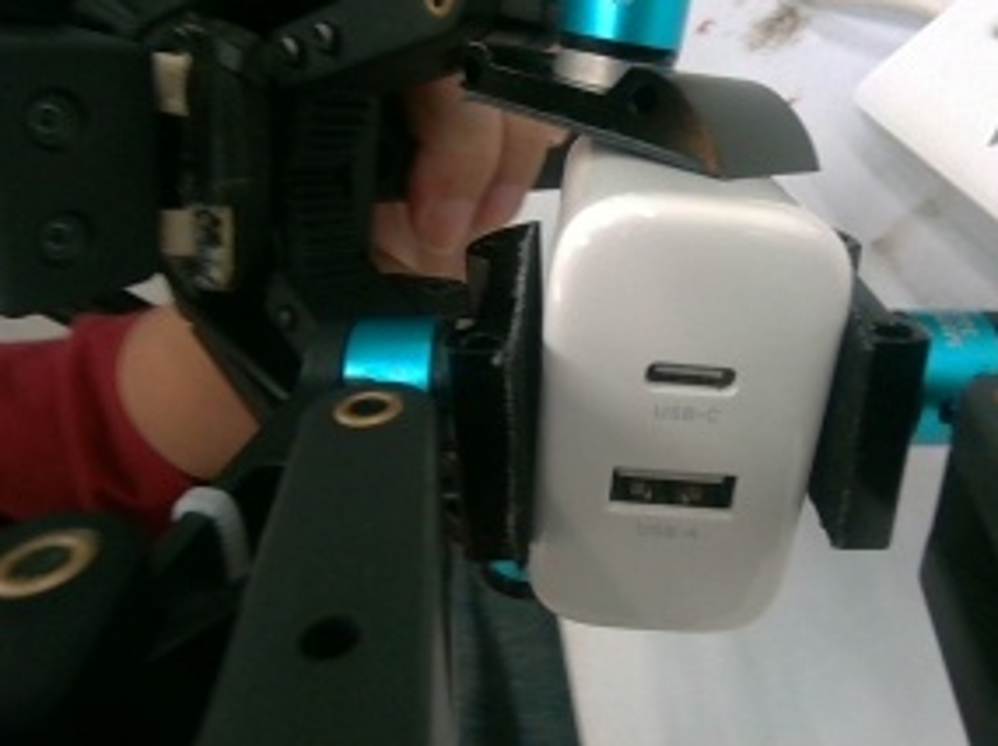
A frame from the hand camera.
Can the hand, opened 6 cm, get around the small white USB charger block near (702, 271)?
yes
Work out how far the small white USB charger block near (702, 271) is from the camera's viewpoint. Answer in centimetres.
8.5 cm
